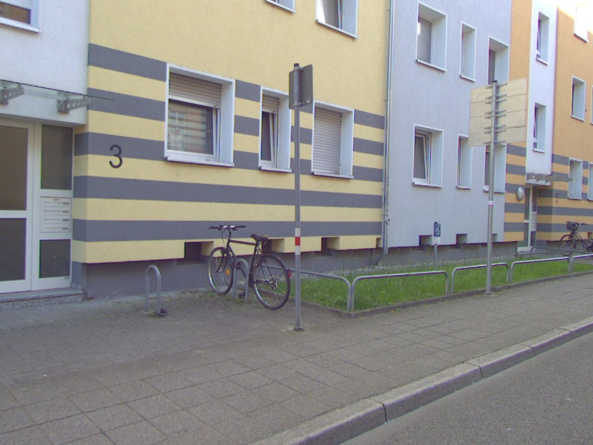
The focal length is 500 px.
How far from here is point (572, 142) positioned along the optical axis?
18304mm

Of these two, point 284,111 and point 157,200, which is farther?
point 284,111

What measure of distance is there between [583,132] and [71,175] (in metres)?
18.3

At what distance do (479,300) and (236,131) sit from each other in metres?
4.57

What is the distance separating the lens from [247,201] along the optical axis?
828 centimetres

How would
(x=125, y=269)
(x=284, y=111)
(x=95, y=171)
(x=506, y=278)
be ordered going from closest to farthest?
(x=95, y=171) < (x=125, y=269) < (x=284, y=111) < (x=506, y=278)

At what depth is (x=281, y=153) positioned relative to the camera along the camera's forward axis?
9.17 m

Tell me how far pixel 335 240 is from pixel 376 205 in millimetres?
1366

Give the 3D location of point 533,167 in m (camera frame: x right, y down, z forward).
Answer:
(7.31, -1.66, 16.41)

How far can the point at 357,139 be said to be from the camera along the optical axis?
1044cm

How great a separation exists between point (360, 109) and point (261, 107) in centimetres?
280

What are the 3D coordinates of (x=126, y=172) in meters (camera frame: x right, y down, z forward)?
(-2.35, -0.66, 6.66)

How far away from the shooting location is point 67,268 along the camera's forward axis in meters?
6.54

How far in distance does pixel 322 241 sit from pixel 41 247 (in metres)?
5.24

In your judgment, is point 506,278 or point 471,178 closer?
point 506,278

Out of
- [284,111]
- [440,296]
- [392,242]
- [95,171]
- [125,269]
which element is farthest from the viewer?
[392,242]

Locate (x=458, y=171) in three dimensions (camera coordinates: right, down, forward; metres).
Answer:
(4.10, -1.27, 13.29)

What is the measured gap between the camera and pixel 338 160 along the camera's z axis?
34.3 feet

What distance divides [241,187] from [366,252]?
3.92 meters

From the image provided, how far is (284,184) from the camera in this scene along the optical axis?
8.98 m

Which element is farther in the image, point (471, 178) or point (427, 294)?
point (471, 178)

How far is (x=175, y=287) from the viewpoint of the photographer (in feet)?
24.6

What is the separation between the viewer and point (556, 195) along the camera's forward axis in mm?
17542
